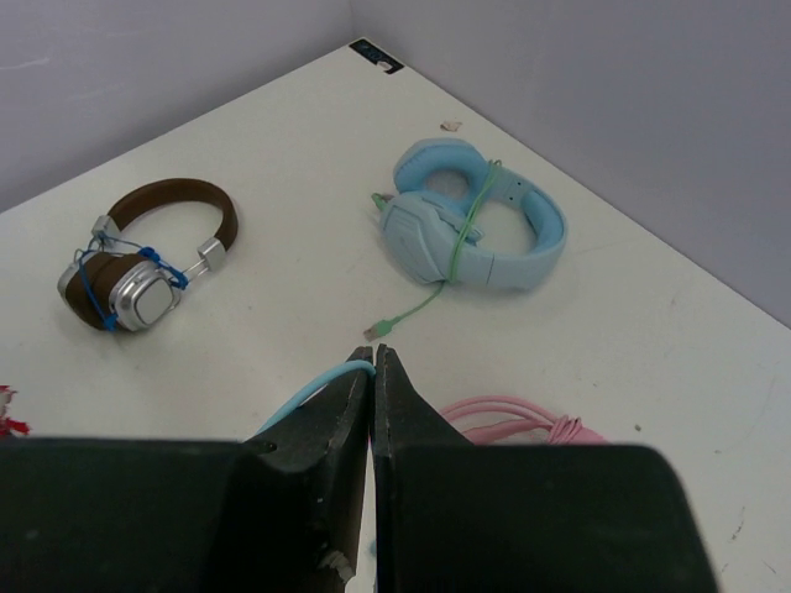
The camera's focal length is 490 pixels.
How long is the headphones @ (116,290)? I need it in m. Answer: 0.217
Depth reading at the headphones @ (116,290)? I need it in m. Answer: 0.478
